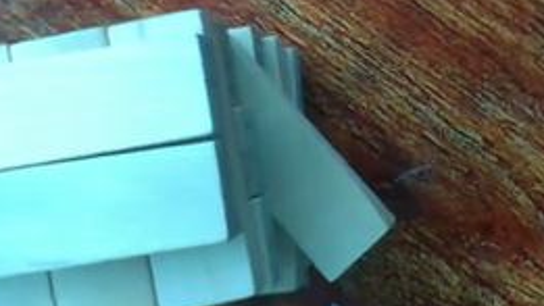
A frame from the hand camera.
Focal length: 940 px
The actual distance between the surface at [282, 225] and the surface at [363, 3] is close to 9.4 cm.
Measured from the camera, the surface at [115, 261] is 25.4 cm away.
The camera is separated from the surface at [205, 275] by 25.2 cm.
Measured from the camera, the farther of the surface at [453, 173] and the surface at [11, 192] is the surface at [453, 173].
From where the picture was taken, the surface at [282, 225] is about 27.9 cm away.
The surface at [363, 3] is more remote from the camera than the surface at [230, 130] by 7.3 cm.
